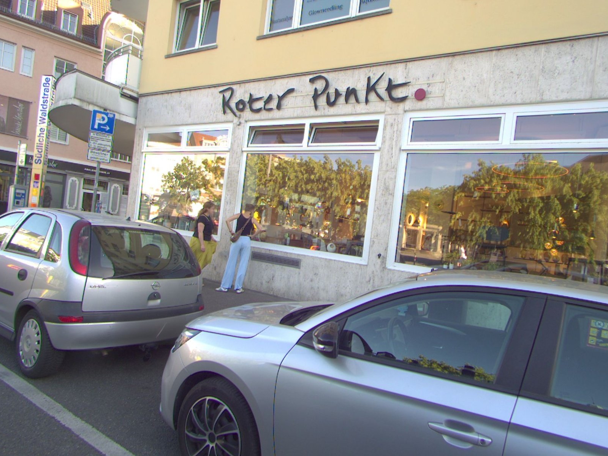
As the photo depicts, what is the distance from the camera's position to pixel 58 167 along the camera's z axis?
79.7 ft

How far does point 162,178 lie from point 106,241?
7.96 metres

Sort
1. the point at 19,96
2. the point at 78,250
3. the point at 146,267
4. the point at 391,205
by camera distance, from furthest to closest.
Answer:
the point at 19,96 > the point at 391,205 > the point at 146,267 > the point at 78,250

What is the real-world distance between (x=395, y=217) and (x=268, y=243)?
2950mm

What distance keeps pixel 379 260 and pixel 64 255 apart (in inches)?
181

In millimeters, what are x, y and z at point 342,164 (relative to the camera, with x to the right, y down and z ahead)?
(1257, -1965, 12069)

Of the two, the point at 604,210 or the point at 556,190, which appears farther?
the point at 556,190

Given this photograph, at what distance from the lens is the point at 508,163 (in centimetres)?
634

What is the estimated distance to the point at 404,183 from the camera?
6.31 m

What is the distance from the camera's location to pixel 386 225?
6397 millimetres

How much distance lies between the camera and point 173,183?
1123 cm

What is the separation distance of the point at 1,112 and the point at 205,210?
22174 millimetres

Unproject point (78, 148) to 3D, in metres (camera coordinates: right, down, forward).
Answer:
(-14.46, -4.91, 24.90)

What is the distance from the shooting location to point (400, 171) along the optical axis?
636 cm

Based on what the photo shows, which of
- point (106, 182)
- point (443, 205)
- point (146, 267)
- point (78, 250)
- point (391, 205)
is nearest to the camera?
point (78, 250)

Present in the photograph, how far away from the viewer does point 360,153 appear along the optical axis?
6798 millimetres

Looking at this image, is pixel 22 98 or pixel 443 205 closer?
pixel 443 205

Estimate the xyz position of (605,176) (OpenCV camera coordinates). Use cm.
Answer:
(708, -117, 854)

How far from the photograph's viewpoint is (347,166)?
12.4 metres

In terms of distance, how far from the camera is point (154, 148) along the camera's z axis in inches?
395

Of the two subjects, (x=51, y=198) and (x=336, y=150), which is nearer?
(x=336, y=150)

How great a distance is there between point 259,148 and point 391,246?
3.55 metres

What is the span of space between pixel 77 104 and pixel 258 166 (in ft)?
15.5
